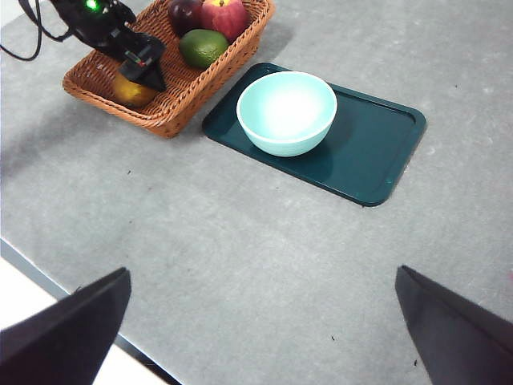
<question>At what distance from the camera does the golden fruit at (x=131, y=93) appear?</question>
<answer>49.1cm</answer>
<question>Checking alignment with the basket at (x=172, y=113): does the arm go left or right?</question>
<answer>Left</answer>
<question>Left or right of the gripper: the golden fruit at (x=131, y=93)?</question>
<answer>Left</answer>
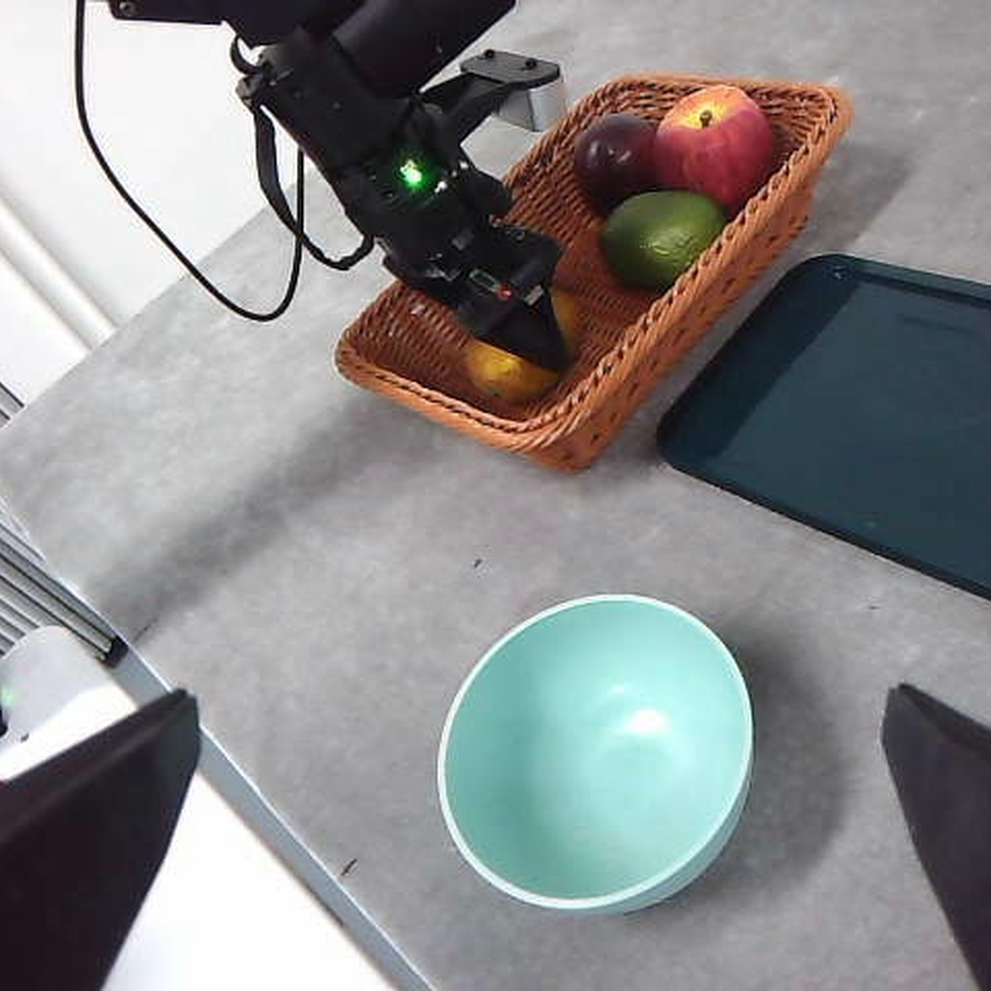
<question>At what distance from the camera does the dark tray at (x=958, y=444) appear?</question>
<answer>42.1cm</answer>
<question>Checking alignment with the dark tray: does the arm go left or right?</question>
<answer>Right</answer>
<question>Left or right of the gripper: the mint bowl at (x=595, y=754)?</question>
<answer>Right</answer>
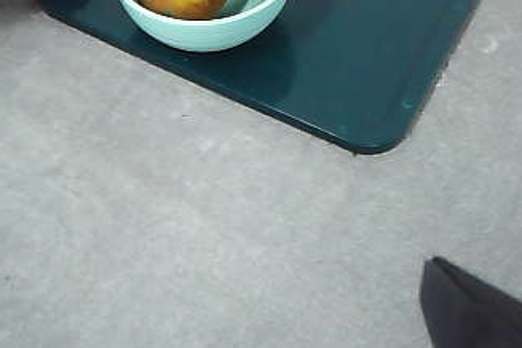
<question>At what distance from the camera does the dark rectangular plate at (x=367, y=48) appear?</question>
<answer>45.2cm</answer>
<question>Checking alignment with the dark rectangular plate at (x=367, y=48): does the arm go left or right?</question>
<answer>Right</answer>
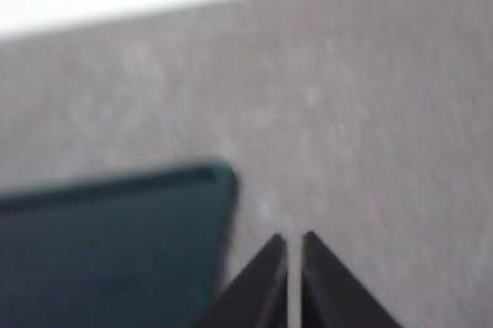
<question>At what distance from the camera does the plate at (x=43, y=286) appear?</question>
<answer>34.7cm</answer>
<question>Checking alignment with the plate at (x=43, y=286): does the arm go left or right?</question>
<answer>Left</answer>
